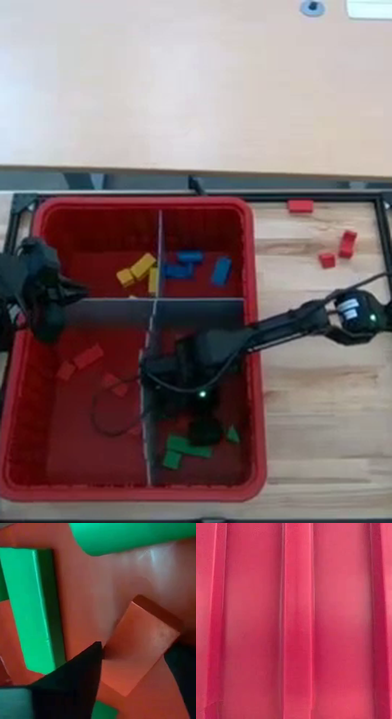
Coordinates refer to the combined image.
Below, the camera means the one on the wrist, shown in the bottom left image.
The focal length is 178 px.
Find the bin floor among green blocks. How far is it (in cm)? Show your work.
Location: (33, 609)
Opposite edges: (12, 612), (58, 605)
Size in the image = √((58 - 12)² + (612 - 605)²) = 47 px
Physical size ≈ 3.2 cm
Distance = focal length × physical size / size in the image = 178 × 3.2 / 47 = 12.1 cm
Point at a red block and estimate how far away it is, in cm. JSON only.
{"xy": [138, 648], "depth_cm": 10.0}
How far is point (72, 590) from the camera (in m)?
0.116
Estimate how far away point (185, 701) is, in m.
0.087
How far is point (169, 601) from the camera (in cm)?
9.8
